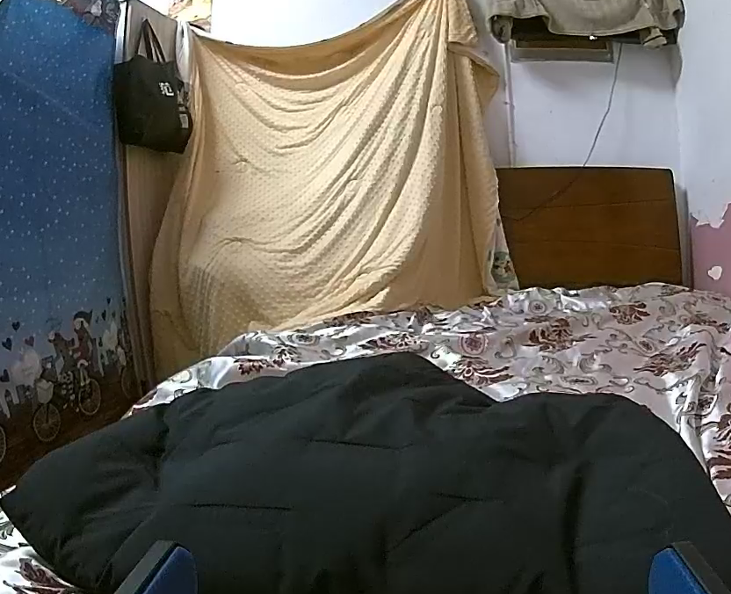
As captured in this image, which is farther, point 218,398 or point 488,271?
point 488,271

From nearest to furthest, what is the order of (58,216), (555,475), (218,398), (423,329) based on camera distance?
(555,475) < (218,398) < (58,216) < (423,329)

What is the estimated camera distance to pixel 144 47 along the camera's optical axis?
167.1 cm

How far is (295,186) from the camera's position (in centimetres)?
186.2

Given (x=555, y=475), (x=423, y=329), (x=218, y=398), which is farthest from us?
(x=423, y=329)

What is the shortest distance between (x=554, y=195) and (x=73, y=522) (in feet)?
6.677

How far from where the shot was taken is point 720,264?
157.7 centimetres

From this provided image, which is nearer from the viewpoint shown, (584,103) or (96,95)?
(96,95)

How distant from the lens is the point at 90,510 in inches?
12.04

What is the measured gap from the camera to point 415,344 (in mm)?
1181

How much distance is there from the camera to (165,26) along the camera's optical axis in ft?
5.876

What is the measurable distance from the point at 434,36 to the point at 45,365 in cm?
178.2

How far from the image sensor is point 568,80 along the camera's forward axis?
202.6 centimetres

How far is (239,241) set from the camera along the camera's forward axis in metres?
1.712

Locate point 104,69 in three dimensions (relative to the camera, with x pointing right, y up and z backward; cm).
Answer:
(-81.5, 73.8, -144.9)

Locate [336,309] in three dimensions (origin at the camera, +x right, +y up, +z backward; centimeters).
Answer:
(-8.6, -3.8, -164.0)

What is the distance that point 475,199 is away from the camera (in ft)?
6.711

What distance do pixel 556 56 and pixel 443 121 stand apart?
64.2 centimetres

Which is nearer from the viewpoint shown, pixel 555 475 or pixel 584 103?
pixel 555 475

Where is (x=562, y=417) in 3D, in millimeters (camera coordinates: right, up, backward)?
(154, -92, -394)

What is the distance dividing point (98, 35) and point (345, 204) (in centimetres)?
101.8

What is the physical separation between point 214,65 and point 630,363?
6.035 ft

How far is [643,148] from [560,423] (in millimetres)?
2016
